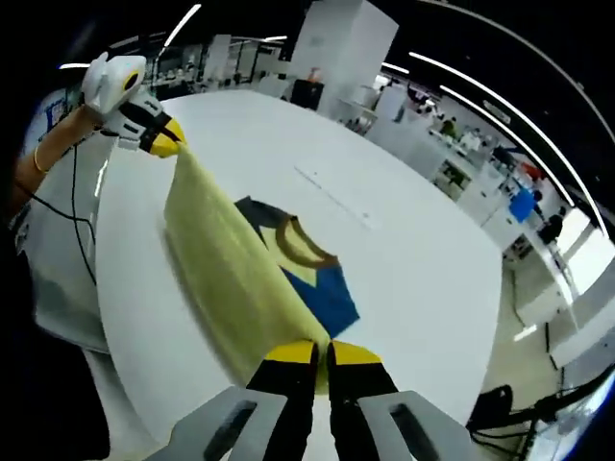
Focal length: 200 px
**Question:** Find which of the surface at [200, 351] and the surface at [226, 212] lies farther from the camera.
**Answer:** surface at [200, 351]

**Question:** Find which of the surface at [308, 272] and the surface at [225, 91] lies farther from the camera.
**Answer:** surface at [225, 91]

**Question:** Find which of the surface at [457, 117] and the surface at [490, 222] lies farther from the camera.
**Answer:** surface at [457, 117]

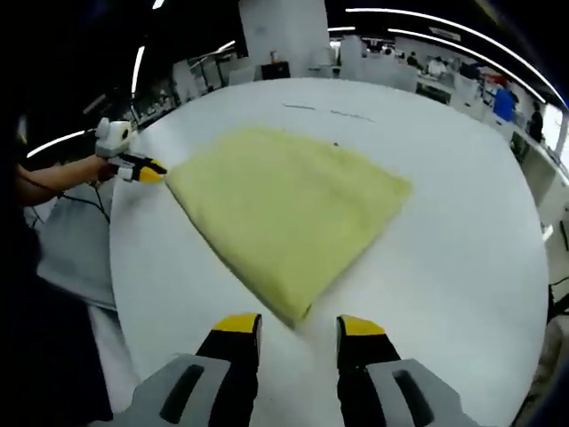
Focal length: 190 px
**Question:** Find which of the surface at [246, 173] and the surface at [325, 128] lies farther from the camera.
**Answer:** surface at [325, 128]

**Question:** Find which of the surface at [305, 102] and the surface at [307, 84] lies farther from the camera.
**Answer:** surface at [307, 84]

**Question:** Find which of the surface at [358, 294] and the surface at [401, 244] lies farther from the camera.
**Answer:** surface at [401, 244]

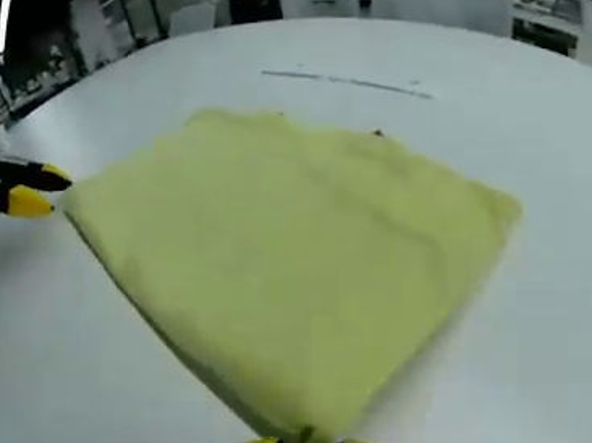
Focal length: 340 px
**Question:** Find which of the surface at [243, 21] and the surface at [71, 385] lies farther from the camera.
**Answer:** surface at [243, 21]

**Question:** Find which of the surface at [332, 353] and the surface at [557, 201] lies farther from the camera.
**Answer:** surface at [557, 201]

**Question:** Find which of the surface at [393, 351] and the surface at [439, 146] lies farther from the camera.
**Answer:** surface at [439, 146]

